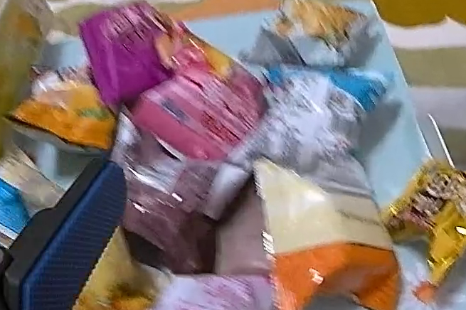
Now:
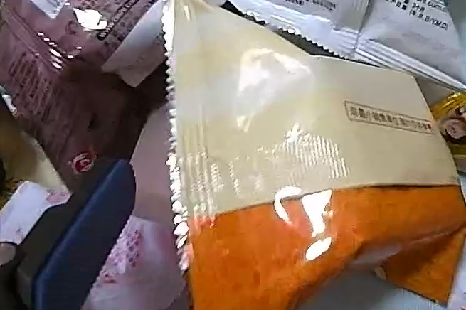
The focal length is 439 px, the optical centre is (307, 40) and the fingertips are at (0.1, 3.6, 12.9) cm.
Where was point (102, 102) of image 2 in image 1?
[199, 230]
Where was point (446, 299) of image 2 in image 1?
out of view
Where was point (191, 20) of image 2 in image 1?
[271, 175]
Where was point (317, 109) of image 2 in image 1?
[326, 212]
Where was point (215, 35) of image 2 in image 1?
[283, 181]
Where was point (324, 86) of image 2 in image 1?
[327, 202]
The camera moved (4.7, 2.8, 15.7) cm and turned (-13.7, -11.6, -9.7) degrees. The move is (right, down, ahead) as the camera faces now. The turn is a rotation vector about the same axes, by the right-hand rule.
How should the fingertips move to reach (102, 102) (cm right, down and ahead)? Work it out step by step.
Same point in image 1: (199, 230)
Lens distortion: large, but it has little effect on this depth
Without the rotation = (199, 230) rotated by (13.7, 11.6, 9.7) degrees = (275, 100)
Shift in x = 275 − 102 = 173 px
Pixels from centre = 275 − 307 = -32 px
Depth = (focal length × move right − pixels from centre × move ahead) / shift = (439 × 4.7 − (-32) × 15.7) / 173 = (2063.3 − (-502.4)) / 173 = 2565.7 / 173 = 14.8 cm
Right of the camera ≈ -7.5 cm
Down from the camera ≈ 2.3 cm
Offset = (right, down, depth) − fingertips = (-7.5, 2.3, 14.8) − (0.1, 3.6, 12.9) = (-7.6, -1.3, 1.9) cm
Between the fingers? no
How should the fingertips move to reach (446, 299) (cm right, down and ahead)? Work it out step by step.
Same point in image 1: out of view, so can't triangulate
Estimated depth ≈ 13.6 cm
Right of the camera ≈ 5.2 cm
Down from the camera ≈ 9.6 cm
Offset = (right, down, depth) − fingertips = (5.2, 9.6, 13.6) − (0.1, 3.6, 12.9) = (5.1, 6.0, 0.7) cm
Between the fingers? no
